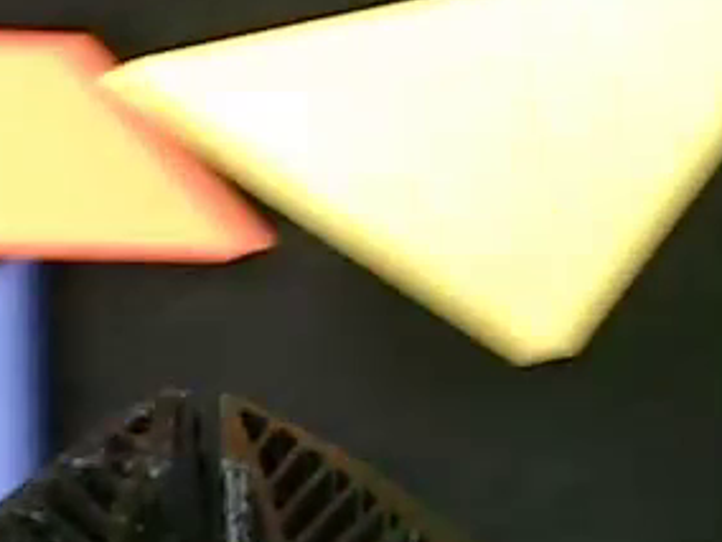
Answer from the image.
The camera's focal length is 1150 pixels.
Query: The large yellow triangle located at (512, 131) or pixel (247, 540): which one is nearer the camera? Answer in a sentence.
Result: Pixel (247, 540) is in front.
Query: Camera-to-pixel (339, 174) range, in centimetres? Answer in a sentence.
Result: I'd estimate 15.6 cm.
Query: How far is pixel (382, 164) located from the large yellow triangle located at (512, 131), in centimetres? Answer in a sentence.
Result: I get 1.8 cm.
